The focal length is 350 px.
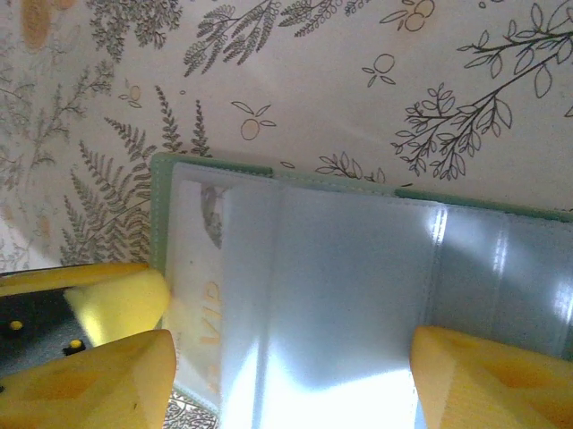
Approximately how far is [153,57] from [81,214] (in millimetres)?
103

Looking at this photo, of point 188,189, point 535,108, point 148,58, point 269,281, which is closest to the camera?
point 535,108

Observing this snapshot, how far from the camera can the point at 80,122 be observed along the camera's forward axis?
0.194 m

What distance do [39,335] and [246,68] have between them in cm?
11.0

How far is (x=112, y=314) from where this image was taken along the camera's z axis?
0.117 meters

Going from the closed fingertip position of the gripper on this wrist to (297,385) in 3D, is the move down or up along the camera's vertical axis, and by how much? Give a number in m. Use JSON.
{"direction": "down", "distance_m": 0.021}

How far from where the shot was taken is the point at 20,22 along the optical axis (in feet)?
0.734

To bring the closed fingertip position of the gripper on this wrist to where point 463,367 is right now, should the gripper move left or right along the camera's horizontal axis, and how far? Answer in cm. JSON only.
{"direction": "right", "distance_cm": 3.4}

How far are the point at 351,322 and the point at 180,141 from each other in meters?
0.103

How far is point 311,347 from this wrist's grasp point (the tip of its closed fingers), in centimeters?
1.7

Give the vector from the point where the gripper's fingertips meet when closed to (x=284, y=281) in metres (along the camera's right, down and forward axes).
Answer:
(-0.003, -0.014, 0.016)

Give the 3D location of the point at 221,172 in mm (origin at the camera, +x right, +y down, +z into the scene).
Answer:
(-24, -15, 127)

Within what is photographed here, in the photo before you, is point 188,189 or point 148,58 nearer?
point 188,189

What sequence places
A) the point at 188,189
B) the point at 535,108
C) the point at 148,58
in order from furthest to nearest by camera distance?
the point at 148,58 → the point at 188,189 → the point at 535,108

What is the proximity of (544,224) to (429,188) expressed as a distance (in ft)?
0.092

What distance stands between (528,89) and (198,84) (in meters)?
0.114

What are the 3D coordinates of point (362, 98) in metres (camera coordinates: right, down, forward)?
(0.022, -0.035, 0.105)

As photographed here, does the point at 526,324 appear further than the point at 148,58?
No

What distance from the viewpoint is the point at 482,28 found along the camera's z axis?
8.7cm

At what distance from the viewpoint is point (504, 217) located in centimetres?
8.4

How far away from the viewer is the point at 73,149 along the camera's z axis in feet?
0.656

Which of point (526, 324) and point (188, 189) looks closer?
point (526, 324)

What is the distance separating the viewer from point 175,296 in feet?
0.487

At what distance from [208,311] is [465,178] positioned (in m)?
0.103

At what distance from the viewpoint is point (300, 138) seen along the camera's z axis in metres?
0.118

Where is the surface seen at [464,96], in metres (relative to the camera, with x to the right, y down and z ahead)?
(0.046, -0.031, 0.090)

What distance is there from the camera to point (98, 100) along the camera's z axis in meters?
0.182
